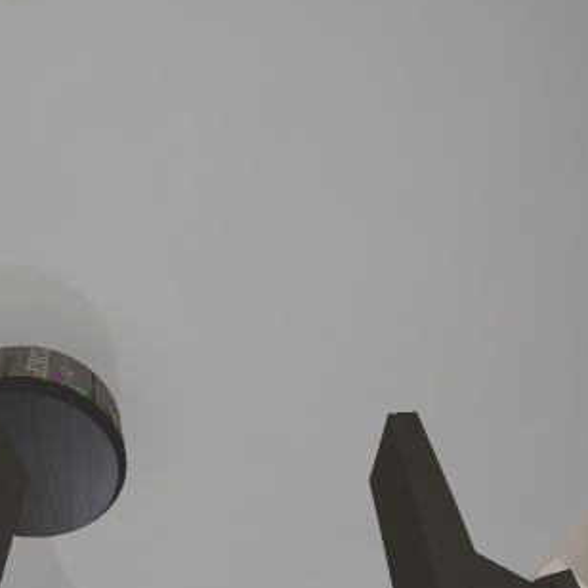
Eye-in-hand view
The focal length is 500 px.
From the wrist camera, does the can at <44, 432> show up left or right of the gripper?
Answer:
left
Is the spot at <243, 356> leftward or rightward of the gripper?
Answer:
right
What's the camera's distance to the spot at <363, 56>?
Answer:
19.4 cm
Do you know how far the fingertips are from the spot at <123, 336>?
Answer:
11.8 cm
